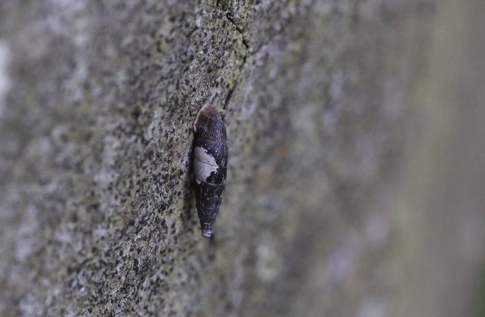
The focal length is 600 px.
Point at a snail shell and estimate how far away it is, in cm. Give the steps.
Location: (209, 166)
Edge pixels: (208, 237), (210, 106)
Size in pixels = √((210 − 208)² + (237 − 106)²) = 131 px
Physical size ≈ 1.2 cm
Depth = focal length × physical size ÷ size in pixels = 600 × 1.2 ÷ 131 = 5.5 cm
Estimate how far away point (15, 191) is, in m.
0.044
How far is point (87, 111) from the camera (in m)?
0.048
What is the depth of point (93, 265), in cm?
5.0
